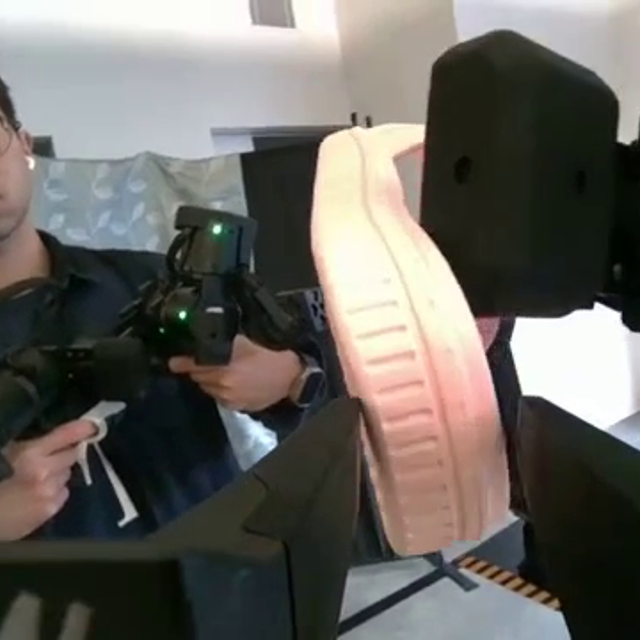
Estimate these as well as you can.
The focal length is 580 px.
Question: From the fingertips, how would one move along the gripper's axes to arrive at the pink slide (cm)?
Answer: Left 0.8 centimeters, up 1.4 centimeters and forward 0.8 centimeters.

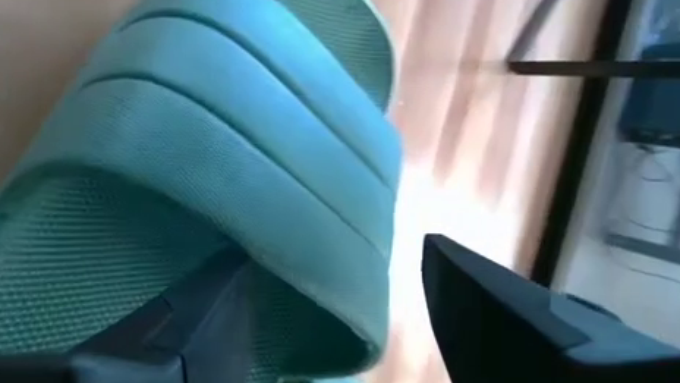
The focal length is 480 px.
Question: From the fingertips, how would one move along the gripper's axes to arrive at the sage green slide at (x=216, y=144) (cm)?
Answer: Left 2.7 centimeters, up 2.7 centimeters and back 0.4 centimeters.

